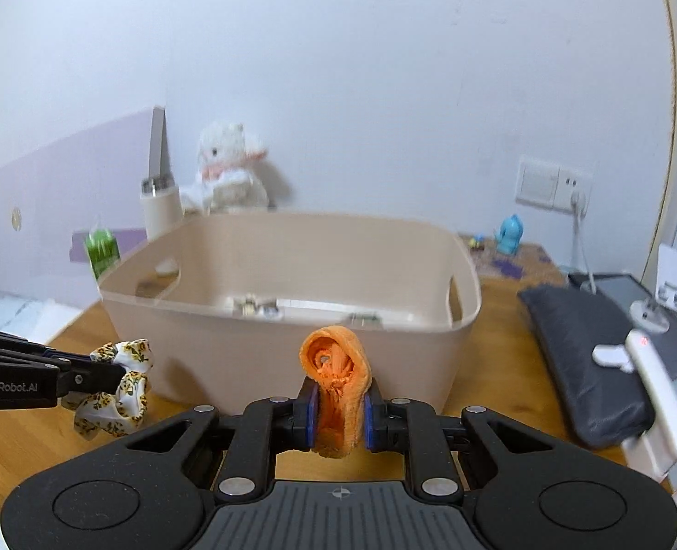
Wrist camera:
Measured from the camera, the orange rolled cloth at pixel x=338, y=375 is 0.130 m away.
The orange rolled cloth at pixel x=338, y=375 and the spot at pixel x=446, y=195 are 0.607 m apart.
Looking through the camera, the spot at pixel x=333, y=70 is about 0.595 m away.
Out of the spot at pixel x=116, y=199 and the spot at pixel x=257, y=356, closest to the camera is the spot at pixel x=257, y=356.
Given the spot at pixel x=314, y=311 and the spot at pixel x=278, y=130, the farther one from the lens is the spot at pixel x=278, y=130.
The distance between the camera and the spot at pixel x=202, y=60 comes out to 0.622 m.
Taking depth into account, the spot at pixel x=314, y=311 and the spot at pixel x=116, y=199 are 0.666 m apart.
